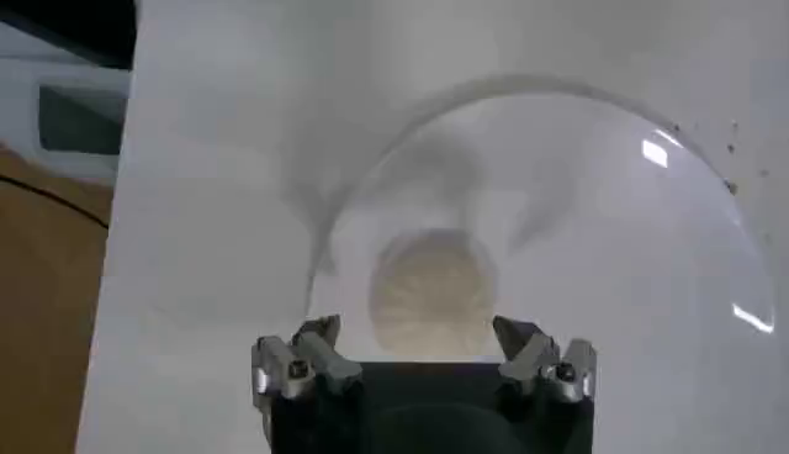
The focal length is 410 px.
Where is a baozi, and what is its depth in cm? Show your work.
Pixel: (434, 295)
Edges: (371, 292), (491, 292)
Apparent size = 491 - 371 = 120 px
Physical size ~ 8.4 cm
Depth = focal length * physical size / apparent size = 410 * 8.4 / 120 = 28.7 cm
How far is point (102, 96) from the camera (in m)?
0.782
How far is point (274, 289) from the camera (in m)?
0.283
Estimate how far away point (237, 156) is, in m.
0.284
